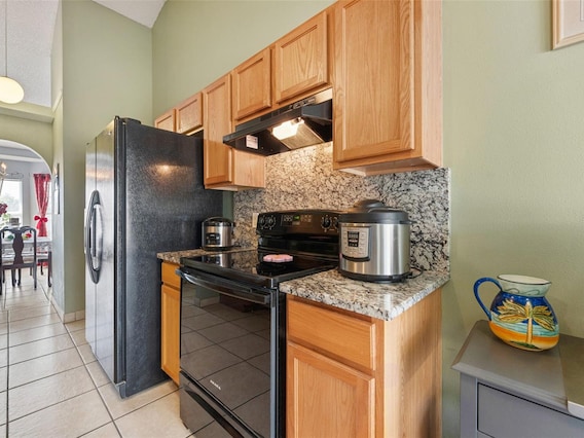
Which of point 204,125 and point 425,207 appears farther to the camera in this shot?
point 204,125

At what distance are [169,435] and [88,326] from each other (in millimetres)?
1422

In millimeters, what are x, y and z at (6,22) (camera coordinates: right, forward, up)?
(-3493, 3258, 2409)

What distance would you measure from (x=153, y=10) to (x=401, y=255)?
14.2ft

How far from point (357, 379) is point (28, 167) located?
996cm

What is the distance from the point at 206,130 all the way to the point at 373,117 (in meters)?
1.42

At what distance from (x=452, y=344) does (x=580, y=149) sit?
2.98ft

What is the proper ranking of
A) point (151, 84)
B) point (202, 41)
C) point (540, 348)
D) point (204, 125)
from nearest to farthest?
point (540, 348) < point (204, 125) < point (202, 41) < point (151, 84)

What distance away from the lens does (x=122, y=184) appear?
5.84ft

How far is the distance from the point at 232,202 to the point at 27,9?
3551 millimetres

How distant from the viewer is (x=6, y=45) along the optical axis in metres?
3.64

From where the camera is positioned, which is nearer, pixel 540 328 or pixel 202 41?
pixel 540 328

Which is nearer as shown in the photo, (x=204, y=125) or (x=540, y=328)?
(x=540, y=328)

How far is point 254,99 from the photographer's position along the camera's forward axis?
1.71 meters

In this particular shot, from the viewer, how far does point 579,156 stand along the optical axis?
973mm

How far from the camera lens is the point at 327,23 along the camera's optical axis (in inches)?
54.0

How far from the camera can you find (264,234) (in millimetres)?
1900

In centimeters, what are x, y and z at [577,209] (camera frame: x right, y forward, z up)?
(101, 98, 3)

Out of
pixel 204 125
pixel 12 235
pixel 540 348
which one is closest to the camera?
pixel 540 348

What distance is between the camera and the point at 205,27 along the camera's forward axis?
8.88 feet

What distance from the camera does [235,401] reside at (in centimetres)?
124

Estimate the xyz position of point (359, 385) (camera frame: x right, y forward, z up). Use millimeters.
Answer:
(215, 871, -532)

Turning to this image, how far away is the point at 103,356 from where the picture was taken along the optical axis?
1.99 m
